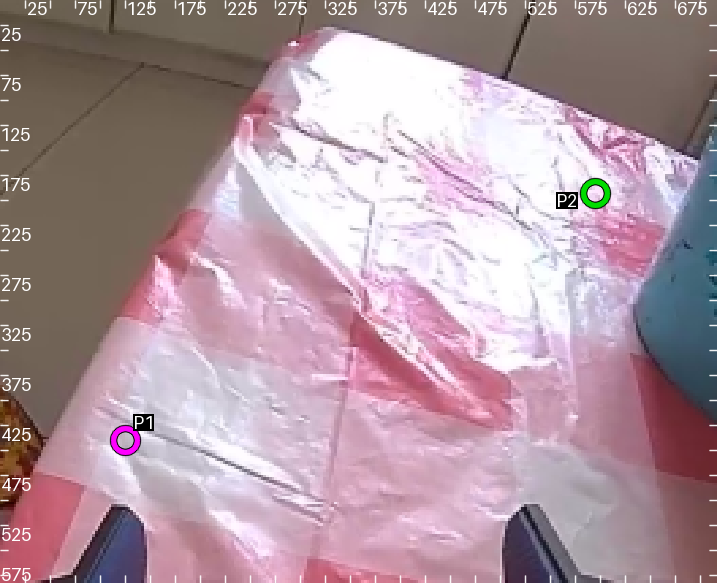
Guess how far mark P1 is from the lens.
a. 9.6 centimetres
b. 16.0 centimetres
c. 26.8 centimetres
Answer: b
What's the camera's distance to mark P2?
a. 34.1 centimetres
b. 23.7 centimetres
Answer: a
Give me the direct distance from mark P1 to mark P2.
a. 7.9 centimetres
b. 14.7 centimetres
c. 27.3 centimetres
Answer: c
